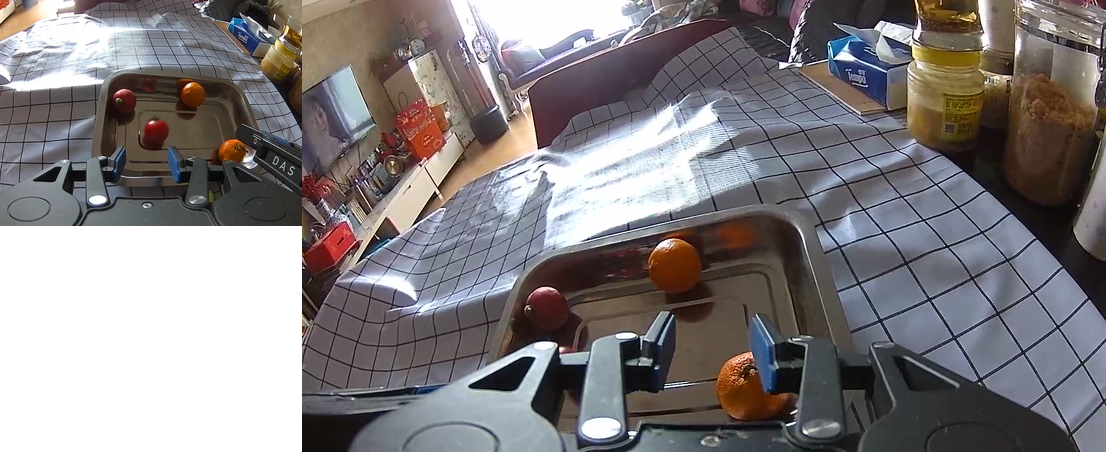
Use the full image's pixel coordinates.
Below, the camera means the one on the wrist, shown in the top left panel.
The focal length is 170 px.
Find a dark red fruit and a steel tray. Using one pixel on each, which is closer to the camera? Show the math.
Dark red fruit: at (124, 100), depth ~ 23.6 cm
Steel tray: at (99, 122), depth ~ 20.9 cm
Compare the depths: 20.9 < 23.6
Closer to the camera: steel tray
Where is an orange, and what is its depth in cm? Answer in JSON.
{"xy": [193, 94], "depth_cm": 26.0}
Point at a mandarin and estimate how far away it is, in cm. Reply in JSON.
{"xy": [232, 150], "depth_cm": 21.0}
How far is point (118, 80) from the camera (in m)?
0.263
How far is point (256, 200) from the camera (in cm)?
5.2
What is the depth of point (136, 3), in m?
0.595
